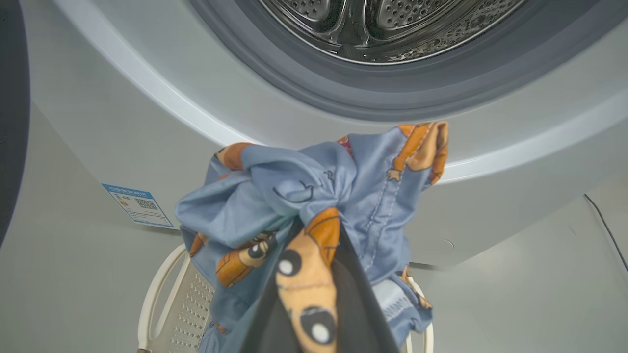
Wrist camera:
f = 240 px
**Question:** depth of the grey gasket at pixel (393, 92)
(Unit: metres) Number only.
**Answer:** 0.214

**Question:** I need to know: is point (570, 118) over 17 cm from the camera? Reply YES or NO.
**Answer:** YES

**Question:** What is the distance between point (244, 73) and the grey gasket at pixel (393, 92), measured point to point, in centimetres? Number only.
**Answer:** 12.8

